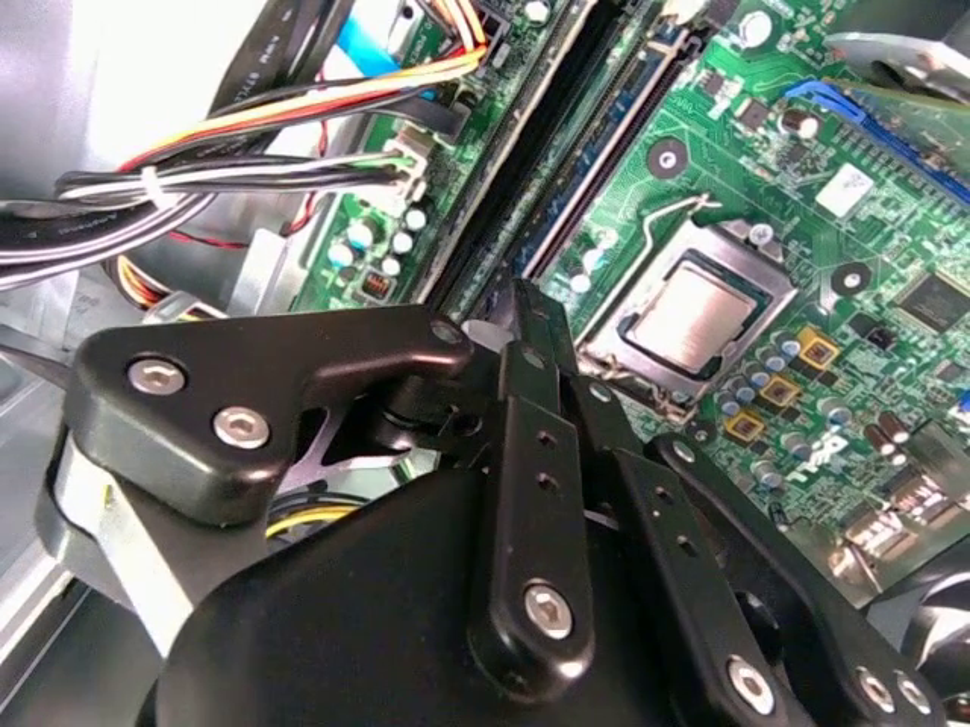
open gripper how much for the processor socket at (x=713, y=291) in centimetres? Tell me briefly. Something like 6.3 cm.
distance from camera to the processor socket at (x=713, y=291) in centimetres? Tell me briefly. Maybe 19.2 cm.
